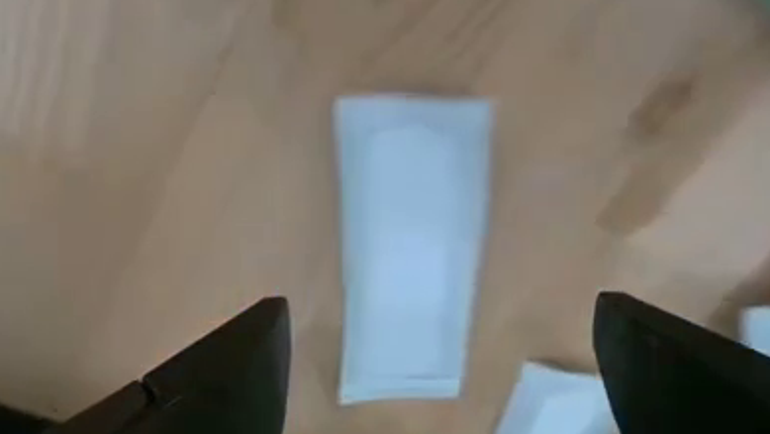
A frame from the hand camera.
the plain white packet seen at (410, 139) measured width = 3.3 cm.
